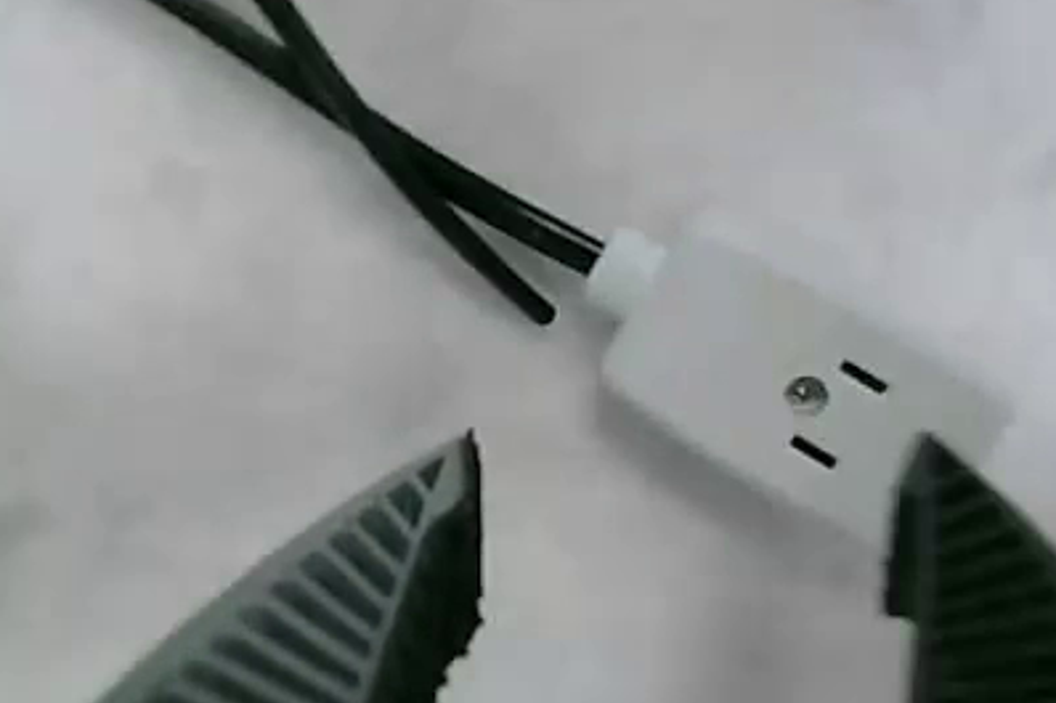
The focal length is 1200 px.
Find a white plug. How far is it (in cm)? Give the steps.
Pixel: (752, 351)
Edge pixels: (720, 466), (842, 283)
Size in pixels = sqrt((842 - 720)^2 + (466 - 283)^2) = 220 px
Physical size: about 3.1 cm
Distance from the camera = focal length * physical size / size in pixels = 1200 * 3.1 / 220 = 16.9 cm
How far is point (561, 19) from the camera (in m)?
0.151
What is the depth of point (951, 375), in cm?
16.7
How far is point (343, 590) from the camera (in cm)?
10.4
